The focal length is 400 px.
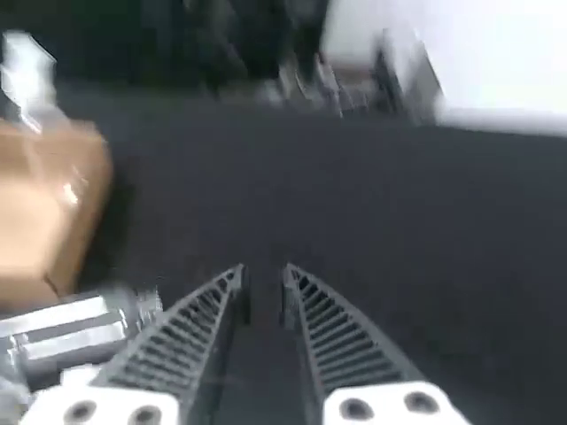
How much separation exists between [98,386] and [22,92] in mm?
272

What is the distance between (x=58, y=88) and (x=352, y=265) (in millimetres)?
375

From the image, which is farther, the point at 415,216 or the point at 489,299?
the point at 415,216

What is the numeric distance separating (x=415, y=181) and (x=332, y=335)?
1.084ft

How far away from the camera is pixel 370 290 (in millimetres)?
321

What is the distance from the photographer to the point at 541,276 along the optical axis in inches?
13.36

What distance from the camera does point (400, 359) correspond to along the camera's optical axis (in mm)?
87

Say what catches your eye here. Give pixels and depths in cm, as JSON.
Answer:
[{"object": "box", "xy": [44, 203], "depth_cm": 34.8}]

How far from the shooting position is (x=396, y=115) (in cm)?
45.8

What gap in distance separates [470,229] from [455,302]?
0.255 ft

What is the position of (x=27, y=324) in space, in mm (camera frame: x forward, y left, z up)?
(258, 159, -75)

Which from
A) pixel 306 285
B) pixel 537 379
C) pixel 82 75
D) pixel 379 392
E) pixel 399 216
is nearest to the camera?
pixel 379 392

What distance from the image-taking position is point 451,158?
41.9cm

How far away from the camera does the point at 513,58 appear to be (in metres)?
0.872

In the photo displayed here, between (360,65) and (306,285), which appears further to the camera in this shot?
(360,65)

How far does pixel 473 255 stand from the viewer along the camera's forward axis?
1.140 feet

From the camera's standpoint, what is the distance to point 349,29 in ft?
5.255

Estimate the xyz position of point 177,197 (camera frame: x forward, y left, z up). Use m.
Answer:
(0.364, 0.090, 0.009)
